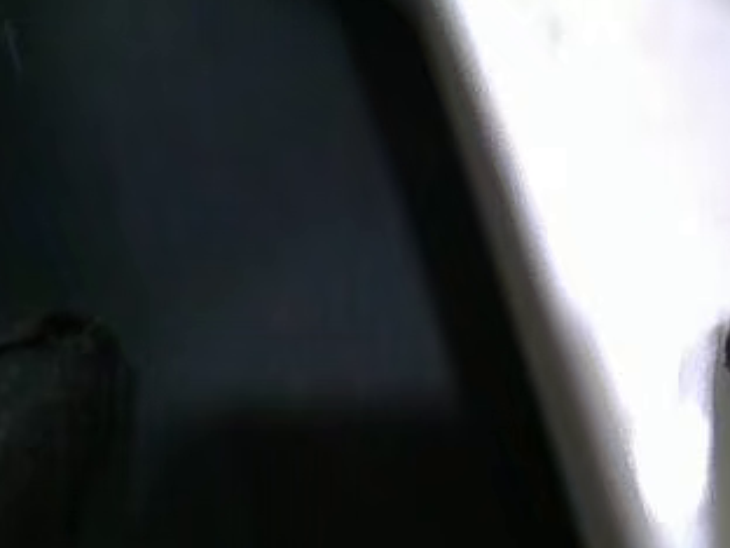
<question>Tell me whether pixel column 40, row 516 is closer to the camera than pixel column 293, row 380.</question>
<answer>yep</answer>
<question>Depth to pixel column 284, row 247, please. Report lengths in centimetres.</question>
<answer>roughly 14.2 cm</answer>
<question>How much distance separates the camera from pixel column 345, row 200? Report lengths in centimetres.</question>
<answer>roughly 13.9 cm</answer>
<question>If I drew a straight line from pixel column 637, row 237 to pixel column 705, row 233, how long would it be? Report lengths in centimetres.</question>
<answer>roughly 1.2 cm</answer>
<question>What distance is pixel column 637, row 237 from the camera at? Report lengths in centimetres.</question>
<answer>roughly 14.1 cm</answer>
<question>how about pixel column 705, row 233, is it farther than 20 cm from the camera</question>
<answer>nope</answer>
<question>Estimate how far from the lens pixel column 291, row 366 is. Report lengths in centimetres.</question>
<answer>roughly 13.6 cm</answer>
